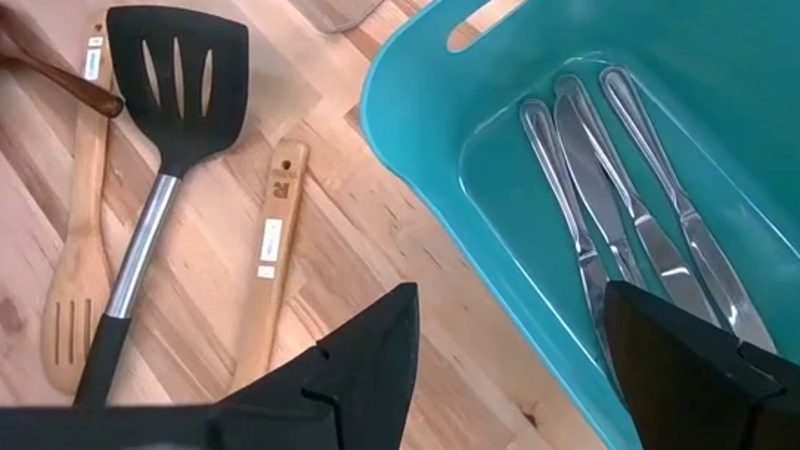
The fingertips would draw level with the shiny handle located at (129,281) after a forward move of 8.0 in.
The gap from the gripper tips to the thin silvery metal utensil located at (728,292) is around 9.2 in.
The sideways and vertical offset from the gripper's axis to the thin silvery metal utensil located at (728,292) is 5.7 in right and 3.5 in down.
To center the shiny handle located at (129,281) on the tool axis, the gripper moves 10.2 in left and 4.1 in down.
